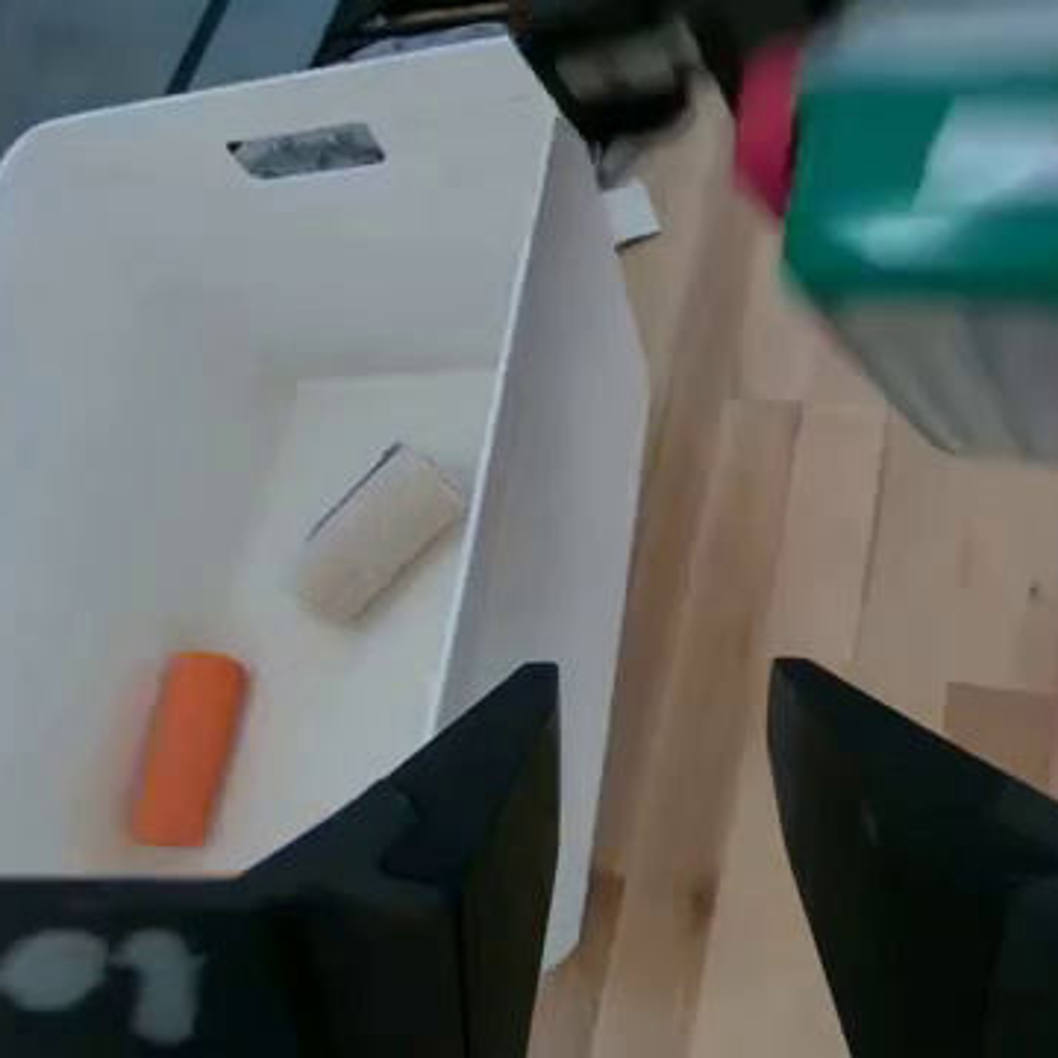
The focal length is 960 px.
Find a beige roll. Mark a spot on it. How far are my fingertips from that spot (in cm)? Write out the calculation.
Where the fingertips would meet: pixel (673, 704), depth ≈ 11.0 cm
Beige roll: pixel (380, 527), depth ≈ 53.6 cm
Ahead = object depth − fingertip depth = 53.6 − 11.0 = 42.6 cm
Right of the fingertips ≈ -12.5 cm
Down from the fingertips ≈ -2.5 cm
Straight-line distance = √(ahead² + right² + down²) = √(42.6² + (-12.5)² + (-2.5)²) = 44.5 cm
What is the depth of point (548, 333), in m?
0.355
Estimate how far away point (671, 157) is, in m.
0.626
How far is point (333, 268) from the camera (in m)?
0.527
